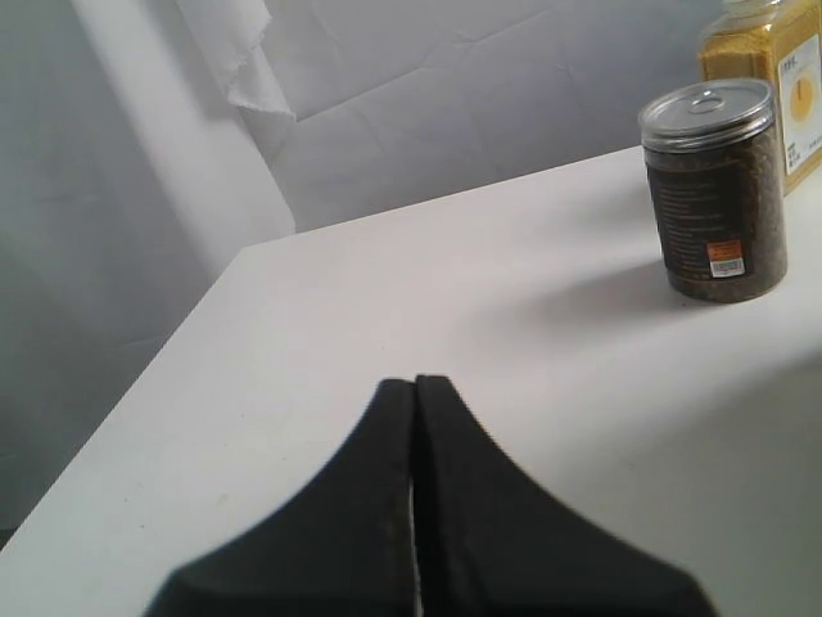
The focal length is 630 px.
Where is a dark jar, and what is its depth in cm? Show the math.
Location: (716, 193)
Edge pixels: (703, 81), (733, 302)
Apparent size = sqrt((733 - 703)**2 + (302 - 81)**2) = 223 px
Physical size ~ 13.4 cm
Depth = focal length * physical size / apparent size = 630 * 13.4 / 223 = 37.9 cm
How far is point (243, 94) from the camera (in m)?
0.786
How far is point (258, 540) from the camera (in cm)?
6.4
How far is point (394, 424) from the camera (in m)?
0.096
